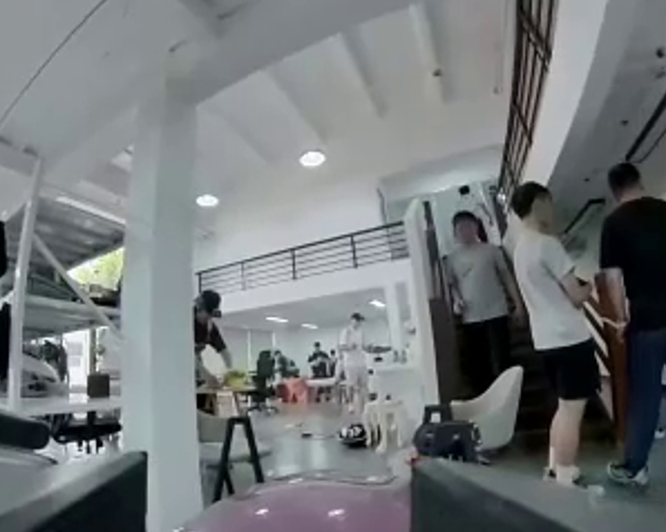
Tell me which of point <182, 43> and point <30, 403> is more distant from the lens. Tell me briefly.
The more distant is point <182, 43>.
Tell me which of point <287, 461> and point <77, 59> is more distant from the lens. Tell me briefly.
The more distant is point <287, 461>.
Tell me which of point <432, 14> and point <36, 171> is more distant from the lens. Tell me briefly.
The more distant is point <432, 14>.
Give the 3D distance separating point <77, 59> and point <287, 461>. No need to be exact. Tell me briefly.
I get 3.4 meters.
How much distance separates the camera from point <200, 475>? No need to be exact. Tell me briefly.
Point <200, 475> sits about 1.2 meters away.
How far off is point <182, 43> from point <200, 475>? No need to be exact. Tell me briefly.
2.2 meters
